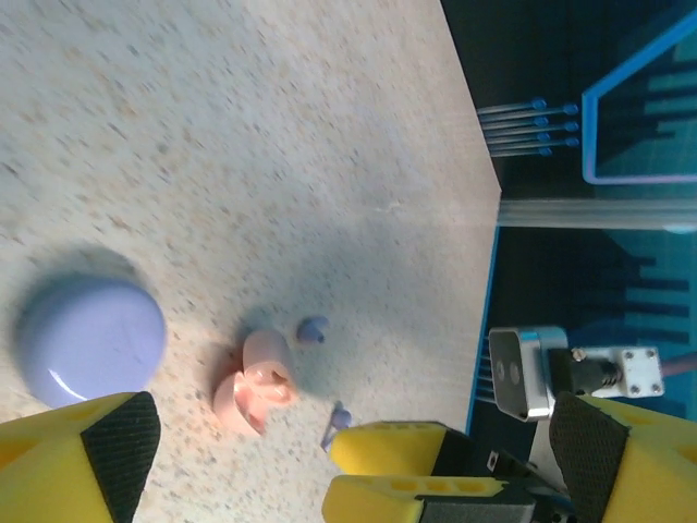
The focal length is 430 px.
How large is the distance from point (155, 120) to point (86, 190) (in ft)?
0.143

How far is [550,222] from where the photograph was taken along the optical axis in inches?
31.40

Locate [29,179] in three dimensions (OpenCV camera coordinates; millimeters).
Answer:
(-108, -28, 142)

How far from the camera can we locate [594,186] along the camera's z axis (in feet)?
2.379

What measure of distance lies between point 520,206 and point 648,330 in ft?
0.992

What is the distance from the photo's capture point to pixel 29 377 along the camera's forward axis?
0.133 meters

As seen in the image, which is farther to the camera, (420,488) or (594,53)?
(594,53)

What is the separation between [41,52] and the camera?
0.468 feet

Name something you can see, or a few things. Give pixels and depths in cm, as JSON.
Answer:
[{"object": "open pink case", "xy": [254, 384], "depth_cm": 21.8}]

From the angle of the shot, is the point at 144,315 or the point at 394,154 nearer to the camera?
the point at 144,315

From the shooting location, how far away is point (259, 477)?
0.252 m

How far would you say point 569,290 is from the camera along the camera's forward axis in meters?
0.753

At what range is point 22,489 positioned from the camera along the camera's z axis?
0.195ft

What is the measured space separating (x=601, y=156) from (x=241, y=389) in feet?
2.185

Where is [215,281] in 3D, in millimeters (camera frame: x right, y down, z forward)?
(-67, 10, 214)

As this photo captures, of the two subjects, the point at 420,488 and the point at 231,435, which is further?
the point at 231,435

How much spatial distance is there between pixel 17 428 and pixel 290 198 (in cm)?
20.3

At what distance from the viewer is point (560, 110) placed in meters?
0.585
